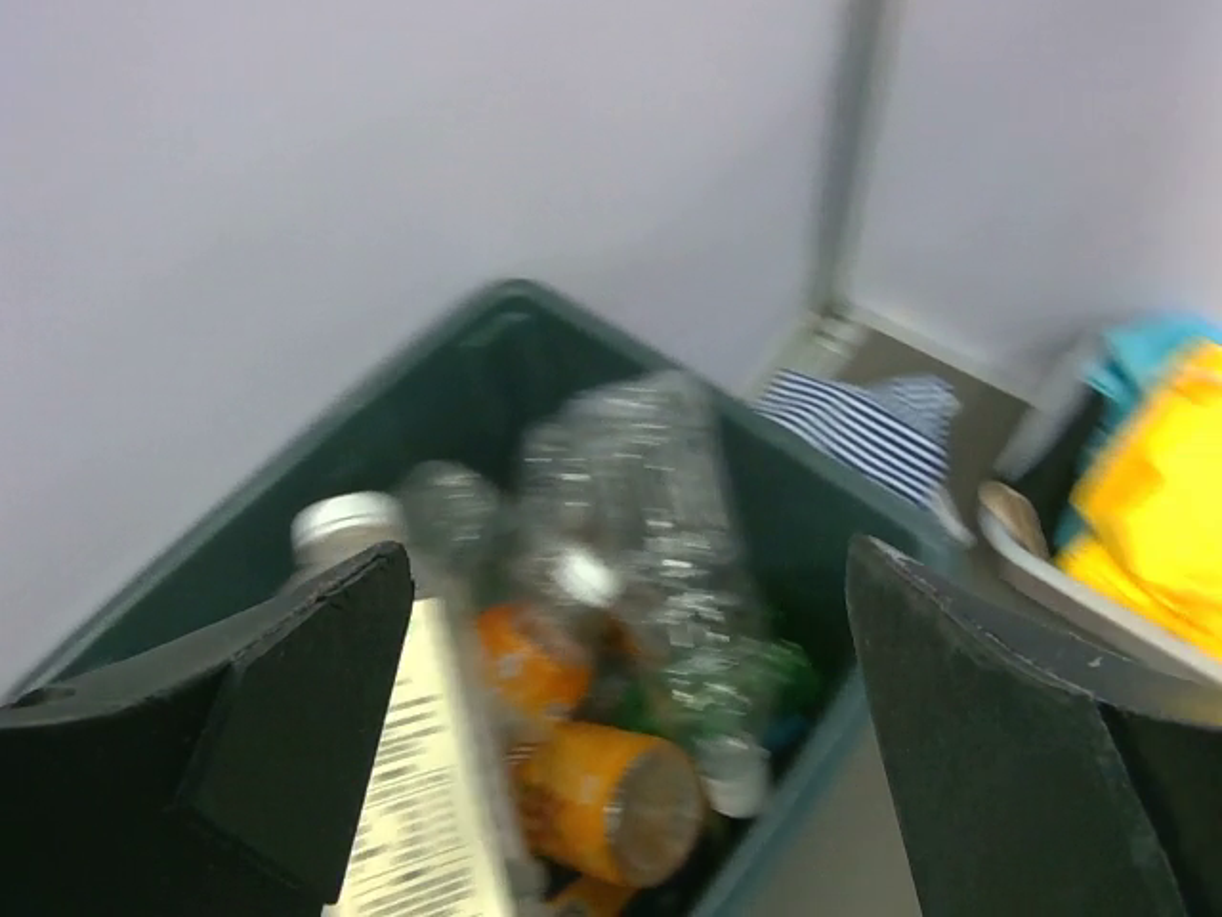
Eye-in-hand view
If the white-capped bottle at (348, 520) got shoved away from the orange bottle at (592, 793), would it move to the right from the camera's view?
No.
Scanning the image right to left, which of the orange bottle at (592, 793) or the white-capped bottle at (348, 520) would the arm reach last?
The white-capped bottle.
